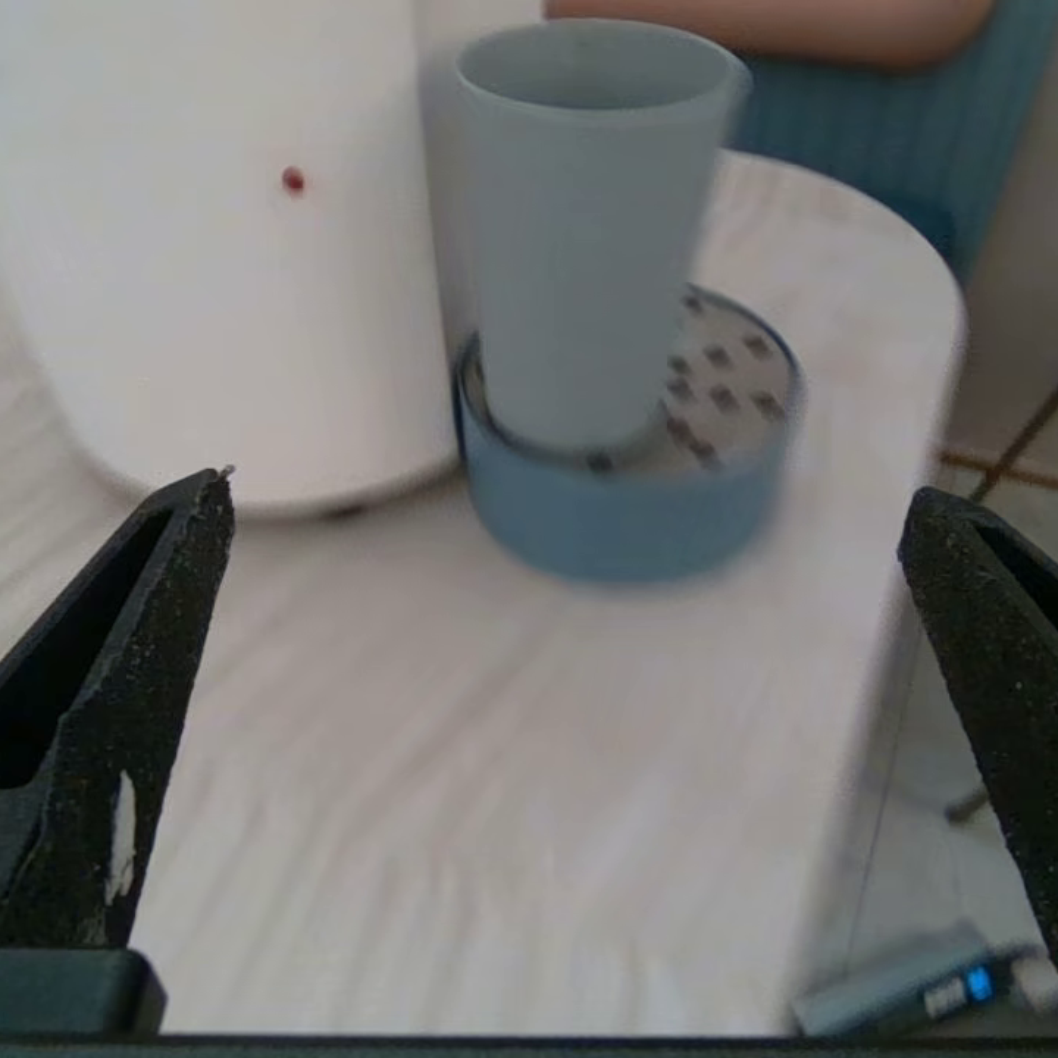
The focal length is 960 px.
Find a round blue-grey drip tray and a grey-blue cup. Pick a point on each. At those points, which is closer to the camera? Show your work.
Round blue-grey drip tray: pixel (638, 512), depth ≈ 31.8 cm
Grey-blue cup: pixel (560, 178), depth ≈ 25.4 cm
Depths: 25.4 < 31.8
Closer: grey-blue cup
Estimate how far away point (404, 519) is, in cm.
36.7
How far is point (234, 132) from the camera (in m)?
0.27
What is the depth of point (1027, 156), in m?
1.18
